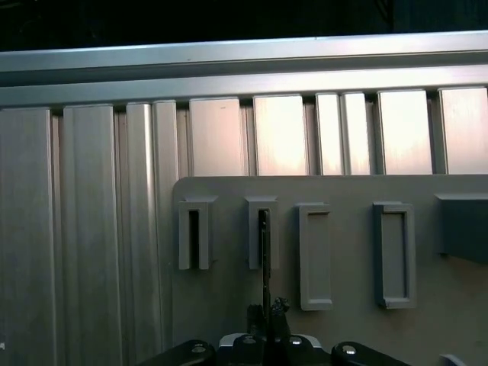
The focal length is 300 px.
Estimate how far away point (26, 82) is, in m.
0.189
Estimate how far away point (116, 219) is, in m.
0.184
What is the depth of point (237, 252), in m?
0.178
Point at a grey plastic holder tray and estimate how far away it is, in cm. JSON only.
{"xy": [380, 252], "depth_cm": 17.2}
